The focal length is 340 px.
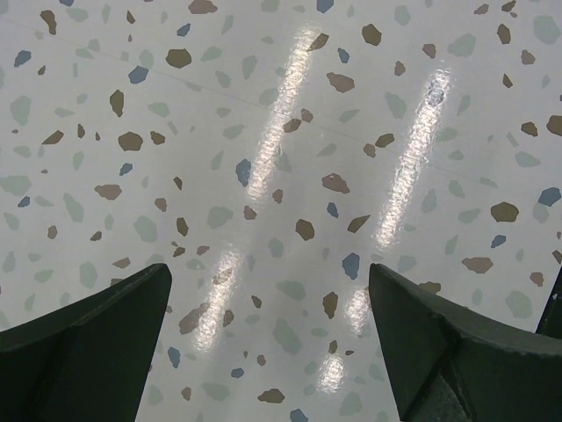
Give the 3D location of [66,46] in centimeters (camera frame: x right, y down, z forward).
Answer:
(-16.6, -12.6, 25.4)

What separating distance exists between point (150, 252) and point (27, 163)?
4.65 inches

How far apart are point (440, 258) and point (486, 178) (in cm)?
6.4

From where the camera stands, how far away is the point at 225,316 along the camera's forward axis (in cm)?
25.3

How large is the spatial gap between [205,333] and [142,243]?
0.08m

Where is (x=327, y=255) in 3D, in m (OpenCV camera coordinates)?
(0.029, 0.030, 0.247)

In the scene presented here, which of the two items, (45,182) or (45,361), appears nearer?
(45,361)

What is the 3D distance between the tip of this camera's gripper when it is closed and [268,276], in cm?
10.4

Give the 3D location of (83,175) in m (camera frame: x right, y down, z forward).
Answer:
(-0.153, -0.029, 0.257)

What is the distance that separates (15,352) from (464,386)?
3.49 inches

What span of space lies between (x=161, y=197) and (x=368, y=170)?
15.3 cm

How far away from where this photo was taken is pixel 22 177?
0.26 metres

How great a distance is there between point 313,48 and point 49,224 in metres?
0.24

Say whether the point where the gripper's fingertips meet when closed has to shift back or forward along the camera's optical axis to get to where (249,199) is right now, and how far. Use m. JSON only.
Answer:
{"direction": "forward", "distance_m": 0.101}

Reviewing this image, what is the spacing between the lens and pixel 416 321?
0.314ft

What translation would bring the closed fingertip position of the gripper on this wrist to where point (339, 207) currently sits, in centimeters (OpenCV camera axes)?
(4.6, -2.9, 9.7)

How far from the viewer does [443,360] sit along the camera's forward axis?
80mm

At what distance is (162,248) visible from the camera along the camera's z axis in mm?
255

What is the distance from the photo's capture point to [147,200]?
0.834ft

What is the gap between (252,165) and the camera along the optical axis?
0.815 feet

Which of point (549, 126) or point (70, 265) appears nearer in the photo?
point (549, 126)

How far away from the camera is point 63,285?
260mm

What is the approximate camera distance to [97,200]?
10.10 inches

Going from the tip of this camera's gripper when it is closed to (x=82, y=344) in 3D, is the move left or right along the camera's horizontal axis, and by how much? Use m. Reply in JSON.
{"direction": "left", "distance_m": 0.042}
